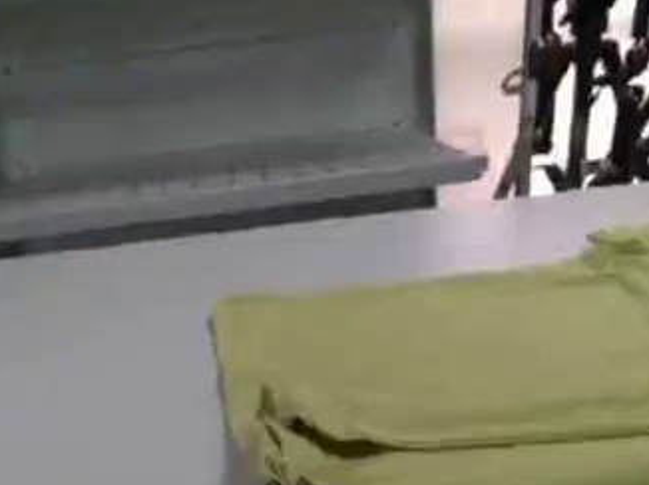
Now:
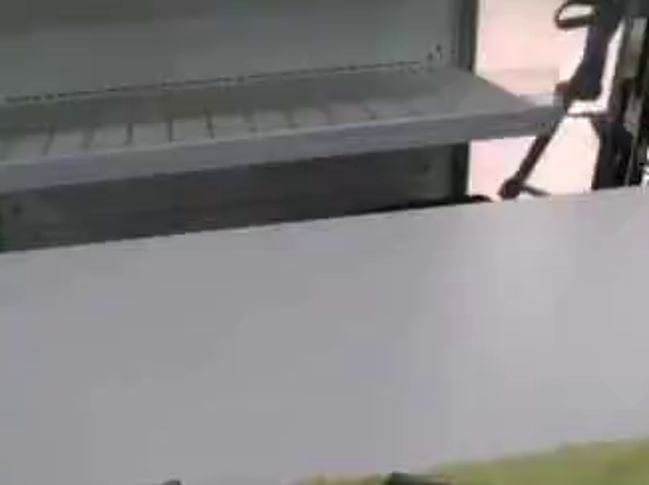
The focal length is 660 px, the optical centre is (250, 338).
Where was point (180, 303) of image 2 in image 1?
[116, 279]
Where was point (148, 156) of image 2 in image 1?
[146, 207]
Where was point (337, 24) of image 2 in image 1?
[314, 99]
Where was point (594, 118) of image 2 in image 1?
[548, 168]
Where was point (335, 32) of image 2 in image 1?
[313, 106]
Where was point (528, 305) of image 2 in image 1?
[334, 270]
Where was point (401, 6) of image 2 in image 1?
[368, 82]
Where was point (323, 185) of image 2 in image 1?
hidden
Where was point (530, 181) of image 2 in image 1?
hidden
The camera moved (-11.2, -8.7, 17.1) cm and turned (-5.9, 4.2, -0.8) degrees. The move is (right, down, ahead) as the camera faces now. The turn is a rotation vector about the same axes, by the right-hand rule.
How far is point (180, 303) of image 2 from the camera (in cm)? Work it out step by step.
In image 1: (116, 279)
Lens distortion: small
Corrected for the turn = (116, 279) rotated by (5.9, -4.2, 0.8) degrees = (64, 206)
Shift in x = 64 - 180 = -116 px
Pixels from centre = 64 - 250 = -186 px
Depth = (focal length × move right - pixels from centre × move ahead) / shift = (660 × (-11.2) - (-186) × 17.1) / (-116) = (-7392 - (-3180.6)) / (-116) = -4211.4 / (-116) = 36.3 cm
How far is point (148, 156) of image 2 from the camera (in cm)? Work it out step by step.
In image 1: (146, 207)
Lens distortion: small
Corrected for the turn = (146, 207) rotated by (5.9, -4.2, 0.8) degrees = (95, 130)
Shift in x = 95 - 148 = -53 px
Pixels from centre = 95 - 250 = -155 px
Depth = (focal length × move right - pixels from centre × move ahead) / shift = (660 × (-11.2) - (-155) × 17.1) / (-53) = (-7392 - (-2650.5)) / (-53) = -4741.5 / (-53) = 89.5 cm
